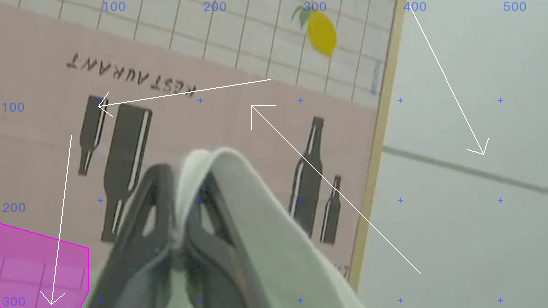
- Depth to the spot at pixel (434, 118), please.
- 90 cm.
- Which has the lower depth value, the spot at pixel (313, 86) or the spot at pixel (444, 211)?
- The spot at pixel (313, 86).
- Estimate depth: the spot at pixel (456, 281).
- 98 cm.
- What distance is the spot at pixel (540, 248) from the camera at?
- 109 cm.
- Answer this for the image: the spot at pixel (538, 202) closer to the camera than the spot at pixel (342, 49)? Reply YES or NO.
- NO.
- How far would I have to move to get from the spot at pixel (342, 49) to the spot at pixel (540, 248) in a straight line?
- 72 cm.
